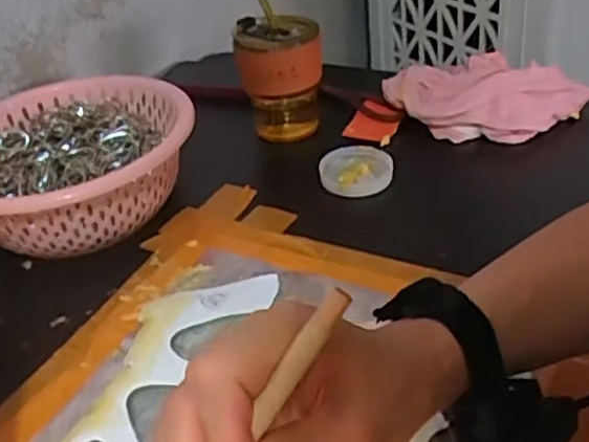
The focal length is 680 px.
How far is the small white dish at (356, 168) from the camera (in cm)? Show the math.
Endpoints: (317, 170), (394, 170)
Real size ≈ 6.9 cm
Size in the image = 394 - 317 = 77 px
Distance = focal length · real size / size in the image = 680 · 6.9 / 77 = 60.9 cm
